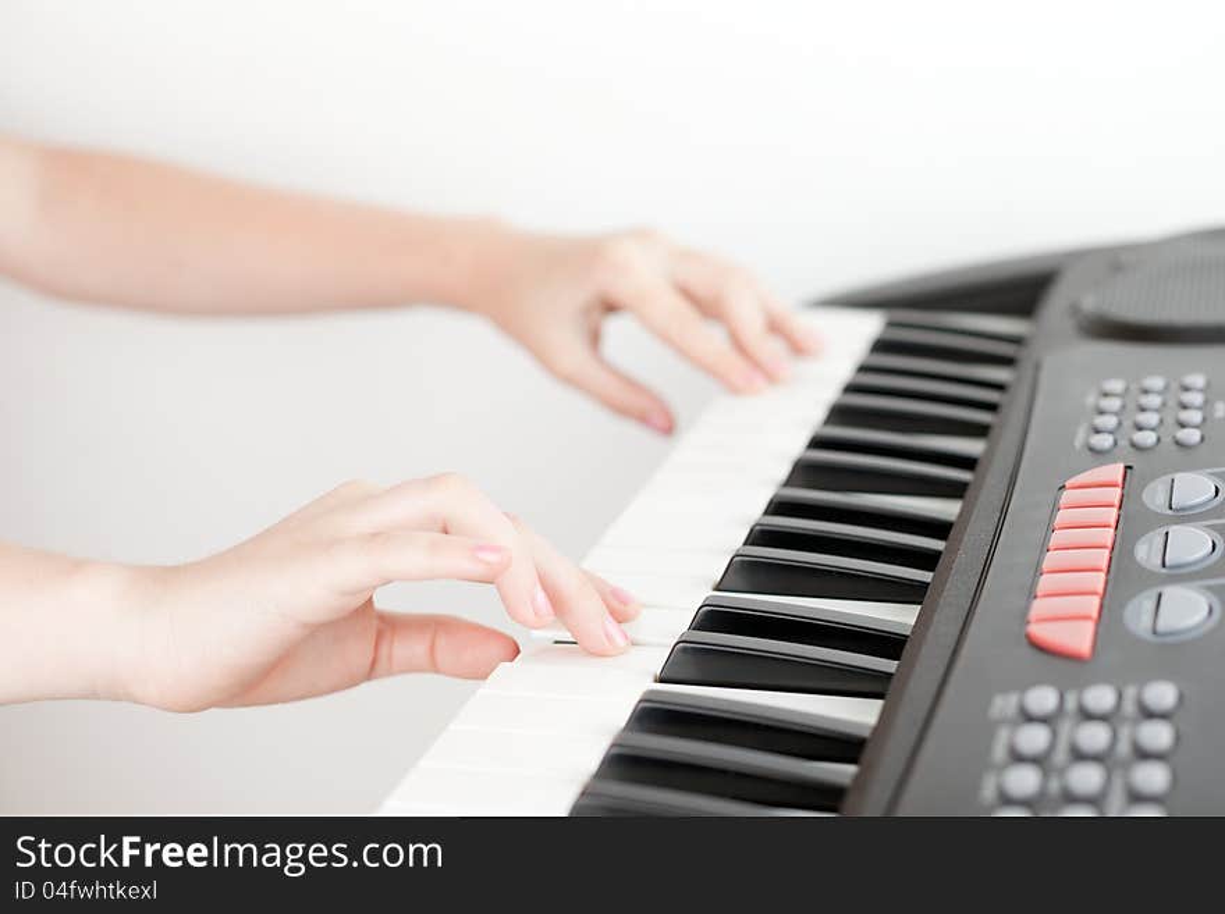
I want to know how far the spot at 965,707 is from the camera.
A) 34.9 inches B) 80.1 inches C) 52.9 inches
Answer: A) 34.9 inches
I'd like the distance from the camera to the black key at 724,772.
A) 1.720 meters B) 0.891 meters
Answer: B) 0.891 meters
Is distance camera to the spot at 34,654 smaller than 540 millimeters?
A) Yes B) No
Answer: B) No
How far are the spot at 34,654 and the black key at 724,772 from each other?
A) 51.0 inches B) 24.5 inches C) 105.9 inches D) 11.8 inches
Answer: D) 11.8 inches
